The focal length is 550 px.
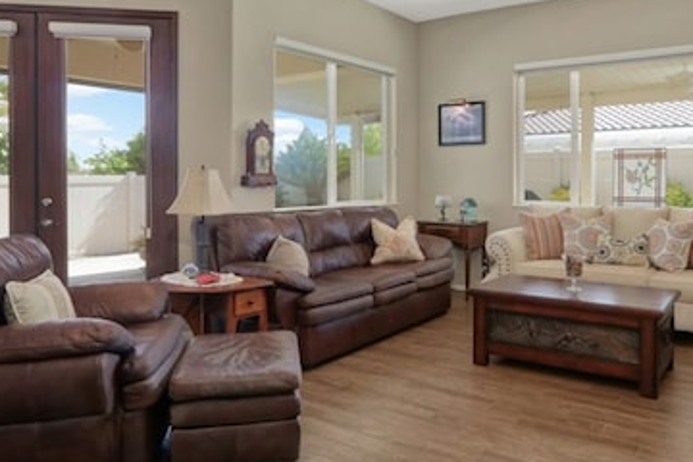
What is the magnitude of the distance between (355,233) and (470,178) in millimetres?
1668

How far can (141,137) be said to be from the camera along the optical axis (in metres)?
4.34

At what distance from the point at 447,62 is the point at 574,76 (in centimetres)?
142

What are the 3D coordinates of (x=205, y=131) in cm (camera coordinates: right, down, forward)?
(-105, -77, 433)

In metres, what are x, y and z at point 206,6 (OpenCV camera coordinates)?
(-1.04, -1.72, 4.22)

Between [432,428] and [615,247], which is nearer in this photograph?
[432,428]

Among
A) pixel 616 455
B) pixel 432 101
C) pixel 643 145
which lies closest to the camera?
pixel 616 455

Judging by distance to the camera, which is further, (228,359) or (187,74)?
(187,74)

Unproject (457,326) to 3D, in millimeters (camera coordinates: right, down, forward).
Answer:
(923, 764, 4526)

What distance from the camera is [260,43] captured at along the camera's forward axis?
4.48 m

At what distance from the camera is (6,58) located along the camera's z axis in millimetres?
4174

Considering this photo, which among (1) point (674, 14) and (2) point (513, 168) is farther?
(2) point (513, 168)

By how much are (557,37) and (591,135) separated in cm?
102

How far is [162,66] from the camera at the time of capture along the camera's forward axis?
14.0 ft

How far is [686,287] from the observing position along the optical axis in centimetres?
371

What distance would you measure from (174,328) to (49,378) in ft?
2.31

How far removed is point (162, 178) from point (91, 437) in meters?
2.42

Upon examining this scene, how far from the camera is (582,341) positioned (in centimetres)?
322

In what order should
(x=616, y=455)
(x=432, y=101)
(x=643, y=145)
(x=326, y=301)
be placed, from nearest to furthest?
(x=616, y=455), (x=326, y=301), (x=643, y=145), (x=432, y=101)

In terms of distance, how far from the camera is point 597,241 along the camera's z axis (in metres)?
4.32

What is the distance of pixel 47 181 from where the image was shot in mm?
4258

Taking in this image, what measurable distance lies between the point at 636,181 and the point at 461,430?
332 cm

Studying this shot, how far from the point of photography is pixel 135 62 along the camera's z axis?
4.31 metres
